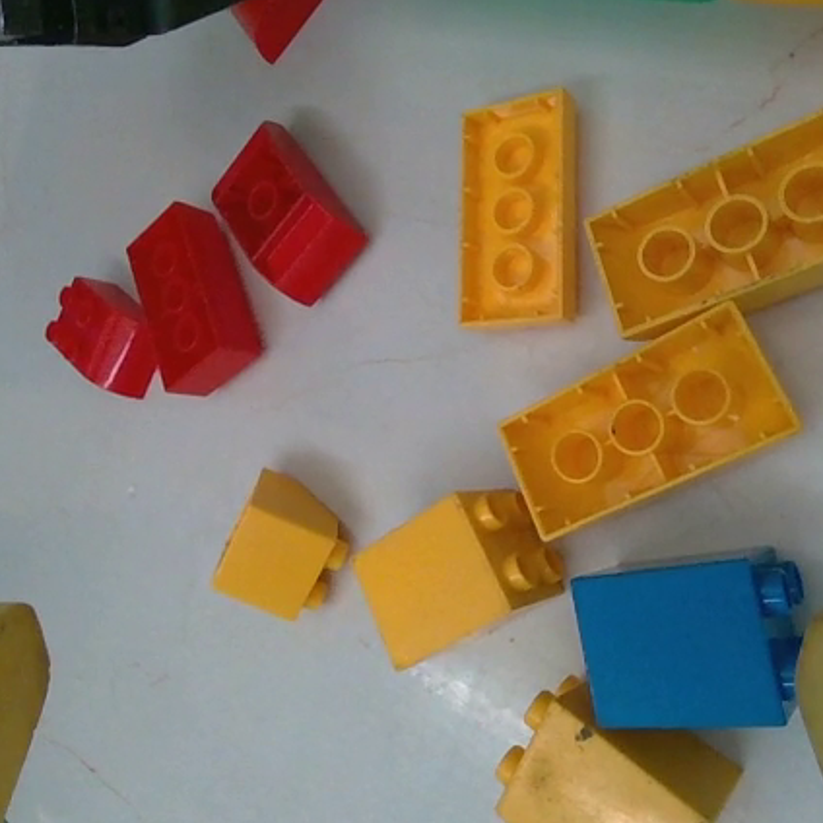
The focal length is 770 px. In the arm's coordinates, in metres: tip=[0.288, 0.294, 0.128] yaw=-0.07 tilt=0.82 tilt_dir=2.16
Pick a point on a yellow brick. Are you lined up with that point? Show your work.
Yellow brick: pixel (468, 561)
Spot straight below the gripper: (633, 582)
Error right in the image ≈ -0.040 m
Error up in the image ≈ 0.002 m
Image right, in the arm's axes = (cos(yaw), sin(yaw)) = (cos(-0.07), sin(-0.07)) = (0.998, -0.070)
Image up, in the arm's axes = (-sin(yaw), cos(yaw)) = (0.070, 0.998)
Move = error right * image right + error up * image up = -0.040 * (0.998, -0.070) + 0.002 * (0.070, 0.998) = (-0.040, 0.005) m
Target = tip + move = (0.288, 0.294) + (-0.040, 0.005) = (0.248, 0.299) m
Length of the move = sqrt((-0.040)^2 + 0.005^2) = 0.040 m
Lined up (within 0.02 m)? 0.040 >= 0.02, so no
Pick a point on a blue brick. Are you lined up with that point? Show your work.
Blue brick: pixel (690, 643)
Spot straight below the gripper: (633, 582)
Error right in the image ≈ 0.011 m
Error up in the image ≈ -0.011 m
Image right, in the arm's axes = (cos(yaw), sin(yaw)) = (cos(-0.07), sin(-0.07)) = (0.998, -0.070)
Image up, in the arm's axes = (-sin(yaw), cos(yaw)) = (0.070, 0.998)
Move = error right * image right + error up * image up = 0.011 * (0.998, -0.070) + (-0.011) * (0.070, 0.998) = (0.010, -0.012) m
Target = tip + move = (0.288, 0.294) + (0.010, -0.012) = (0.298, 0.282) m
Length of the move = sqrt(0.010^2 + (-0.012)^2) = 0.016 m
Lined up (within 0.02 m)? 0.016 < 0.02, so yes
